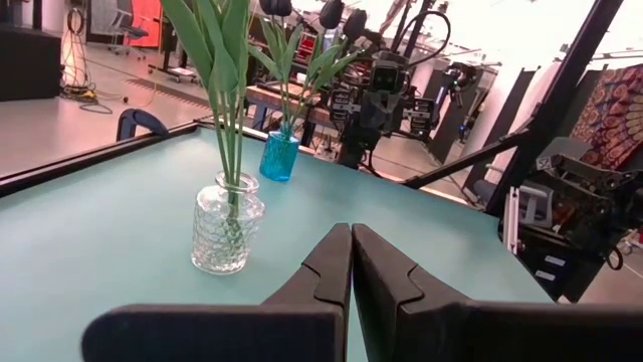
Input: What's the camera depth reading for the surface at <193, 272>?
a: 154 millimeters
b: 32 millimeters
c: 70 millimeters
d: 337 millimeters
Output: d
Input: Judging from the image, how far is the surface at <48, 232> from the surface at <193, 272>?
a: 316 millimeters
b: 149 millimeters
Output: b
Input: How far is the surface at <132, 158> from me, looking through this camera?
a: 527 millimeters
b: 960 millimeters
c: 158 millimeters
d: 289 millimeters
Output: a
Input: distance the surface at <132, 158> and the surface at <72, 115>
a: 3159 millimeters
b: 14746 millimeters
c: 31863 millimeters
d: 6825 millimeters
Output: a
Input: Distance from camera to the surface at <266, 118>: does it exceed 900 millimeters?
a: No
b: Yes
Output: b
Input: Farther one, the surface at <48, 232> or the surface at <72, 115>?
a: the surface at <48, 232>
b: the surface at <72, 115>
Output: b
